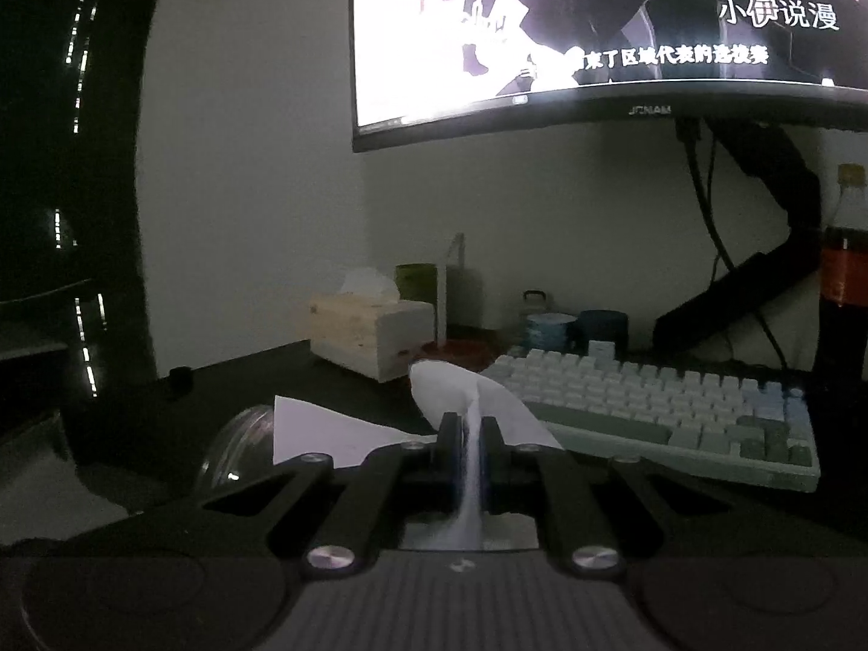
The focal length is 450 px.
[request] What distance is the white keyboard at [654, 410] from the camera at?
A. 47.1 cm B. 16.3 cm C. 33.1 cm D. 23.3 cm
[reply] C.
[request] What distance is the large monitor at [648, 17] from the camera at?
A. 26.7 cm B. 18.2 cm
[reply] A.
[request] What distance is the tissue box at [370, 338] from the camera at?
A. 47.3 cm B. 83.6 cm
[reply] A.
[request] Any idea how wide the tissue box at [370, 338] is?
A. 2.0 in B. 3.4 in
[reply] B.
